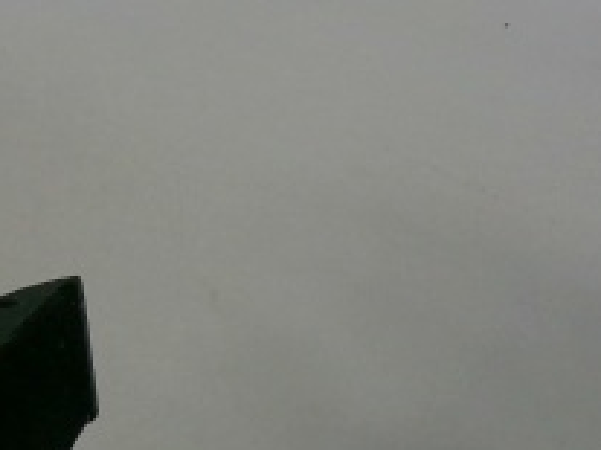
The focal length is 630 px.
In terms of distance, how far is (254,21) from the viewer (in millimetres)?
280

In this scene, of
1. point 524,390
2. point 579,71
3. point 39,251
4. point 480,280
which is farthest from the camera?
point 579,71

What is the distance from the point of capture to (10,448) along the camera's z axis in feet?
0.237

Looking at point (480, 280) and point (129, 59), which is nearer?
point (480, 280)

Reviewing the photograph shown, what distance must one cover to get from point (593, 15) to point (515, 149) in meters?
0.096

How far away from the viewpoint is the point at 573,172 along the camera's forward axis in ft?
0.653

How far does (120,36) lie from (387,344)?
19.3cm

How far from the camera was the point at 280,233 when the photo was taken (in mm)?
192

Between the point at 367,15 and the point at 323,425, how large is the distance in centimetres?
19.0

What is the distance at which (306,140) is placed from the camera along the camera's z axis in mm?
221

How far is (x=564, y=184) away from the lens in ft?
0.641

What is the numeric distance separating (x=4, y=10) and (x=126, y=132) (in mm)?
125

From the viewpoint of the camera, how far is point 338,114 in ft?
0.754

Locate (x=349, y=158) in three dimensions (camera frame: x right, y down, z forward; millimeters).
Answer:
(17, -22, 213)

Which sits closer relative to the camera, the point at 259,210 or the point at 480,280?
the point at 480,280

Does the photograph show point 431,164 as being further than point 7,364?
Yes

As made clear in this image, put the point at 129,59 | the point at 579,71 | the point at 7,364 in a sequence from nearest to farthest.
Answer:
the point at 7,364 < the point at 579,71 < the point at 129,59

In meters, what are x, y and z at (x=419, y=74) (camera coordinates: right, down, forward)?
(0.046, -0.058, 0.242)

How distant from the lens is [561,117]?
218 millimetres

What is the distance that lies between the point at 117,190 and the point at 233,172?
3.9 centimetres

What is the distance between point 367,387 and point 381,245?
0.047 meters

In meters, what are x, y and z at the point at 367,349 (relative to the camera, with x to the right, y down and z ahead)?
(0.017, 0.032, 0.161)

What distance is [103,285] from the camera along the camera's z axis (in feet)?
0.604
